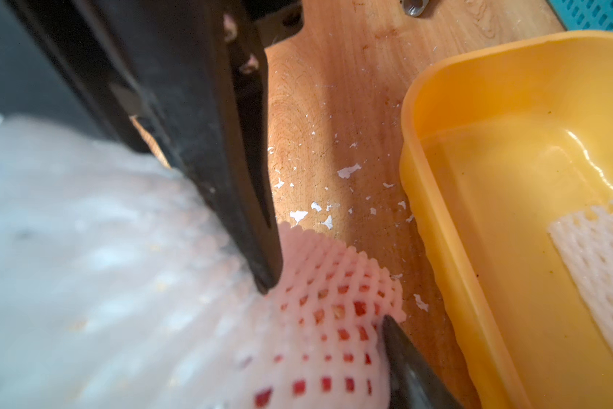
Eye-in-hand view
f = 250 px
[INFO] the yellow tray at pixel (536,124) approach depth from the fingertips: 14 centimeters.
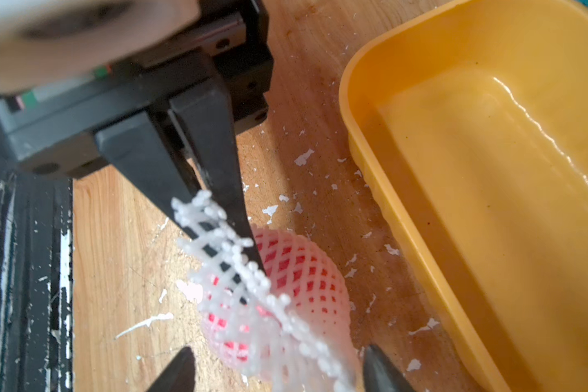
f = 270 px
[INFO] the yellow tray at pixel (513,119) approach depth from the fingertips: 17 centimeters.
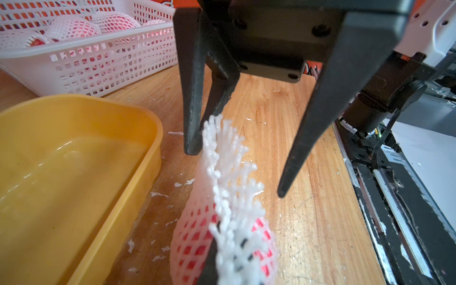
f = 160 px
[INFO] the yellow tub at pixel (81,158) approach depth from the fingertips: 11 centimeters.
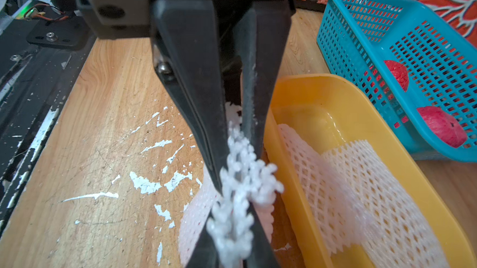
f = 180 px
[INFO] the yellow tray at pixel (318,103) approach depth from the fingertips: 22 centimeters.
